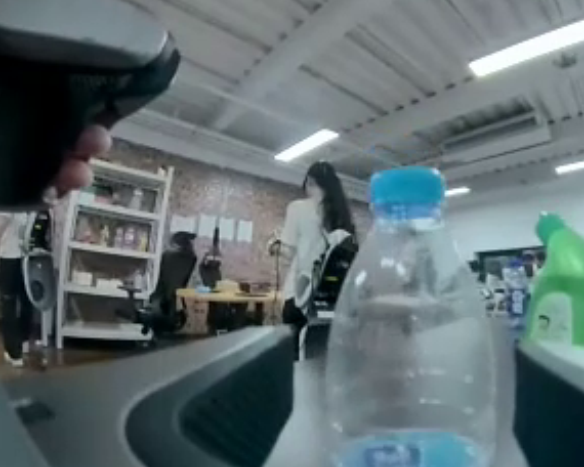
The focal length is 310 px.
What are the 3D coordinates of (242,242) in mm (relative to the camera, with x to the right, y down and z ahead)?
(-739, 141, 4919)

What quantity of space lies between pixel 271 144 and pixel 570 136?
4685 mm

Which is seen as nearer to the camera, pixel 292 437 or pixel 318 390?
pixel 292 437

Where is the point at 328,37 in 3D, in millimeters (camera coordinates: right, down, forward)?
(204, -1546, 2198)

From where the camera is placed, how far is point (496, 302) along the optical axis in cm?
169.0

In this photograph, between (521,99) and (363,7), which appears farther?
(521,99)

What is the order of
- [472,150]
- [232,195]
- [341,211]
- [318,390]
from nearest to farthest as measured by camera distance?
1. [318,390]
2. [341,211]
3. [472,150]
4. [232,195]

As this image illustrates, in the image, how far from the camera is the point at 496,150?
3.579 metres

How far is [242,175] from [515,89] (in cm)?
403.6

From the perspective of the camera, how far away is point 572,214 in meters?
3.677

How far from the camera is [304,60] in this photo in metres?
2.536

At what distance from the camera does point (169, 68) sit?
0.450 ft

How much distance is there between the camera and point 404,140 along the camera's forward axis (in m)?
4.353

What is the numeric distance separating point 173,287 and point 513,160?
5.048 metres

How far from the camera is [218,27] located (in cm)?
268.8

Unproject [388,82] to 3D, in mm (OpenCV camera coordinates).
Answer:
(1008, -1712, 3133)

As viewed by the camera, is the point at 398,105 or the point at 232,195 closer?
the point at 398,105

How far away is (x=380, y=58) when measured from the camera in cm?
274.0

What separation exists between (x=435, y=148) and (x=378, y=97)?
1.626m

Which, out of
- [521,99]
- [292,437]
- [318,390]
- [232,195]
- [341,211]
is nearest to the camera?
[292,437]

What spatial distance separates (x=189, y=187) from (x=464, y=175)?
172.95 inches

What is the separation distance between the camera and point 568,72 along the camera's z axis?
1.841 meters

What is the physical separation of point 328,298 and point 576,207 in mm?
4862
